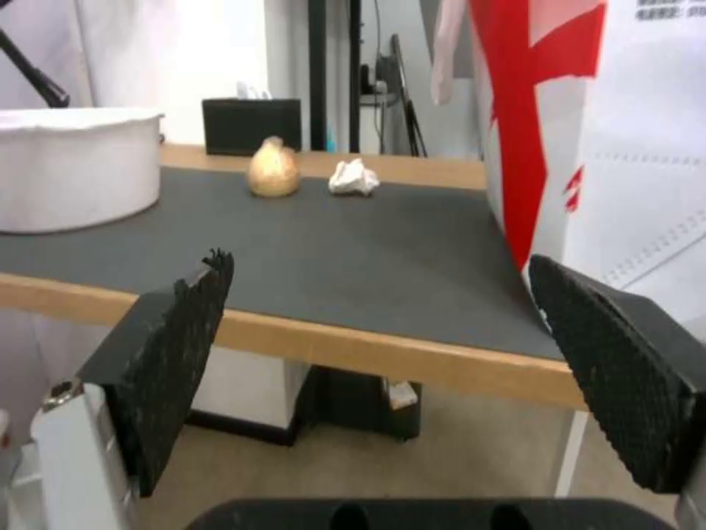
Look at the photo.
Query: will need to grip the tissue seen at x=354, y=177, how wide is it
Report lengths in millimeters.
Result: ~51 mm
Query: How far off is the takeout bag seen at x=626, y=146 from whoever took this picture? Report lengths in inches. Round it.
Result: ~8 in
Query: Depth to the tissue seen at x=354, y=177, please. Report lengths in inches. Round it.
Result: ~21 in
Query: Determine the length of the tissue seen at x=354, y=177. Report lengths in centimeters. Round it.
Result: ~7 cm
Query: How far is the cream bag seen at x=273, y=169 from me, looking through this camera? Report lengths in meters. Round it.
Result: ~0.54 m
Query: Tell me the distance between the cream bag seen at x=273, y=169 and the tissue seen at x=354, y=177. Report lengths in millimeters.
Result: ~121 mm
